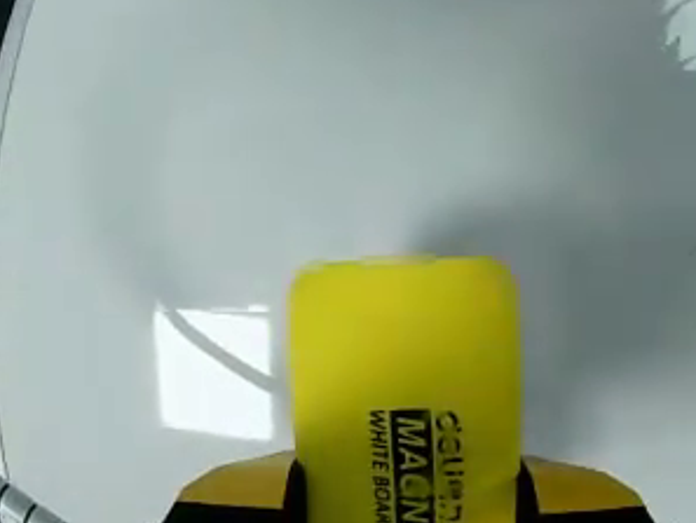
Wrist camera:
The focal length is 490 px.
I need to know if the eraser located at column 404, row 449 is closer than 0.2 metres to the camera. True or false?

True

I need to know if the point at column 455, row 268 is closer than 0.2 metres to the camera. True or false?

True

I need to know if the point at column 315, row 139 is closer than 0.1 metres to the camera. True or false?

False

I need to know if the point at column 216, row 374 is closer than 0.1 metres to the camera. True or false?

False

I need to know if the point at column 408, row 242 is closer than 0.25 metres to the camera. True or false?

True

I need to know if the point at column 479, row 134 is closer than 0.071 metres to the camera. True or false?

False

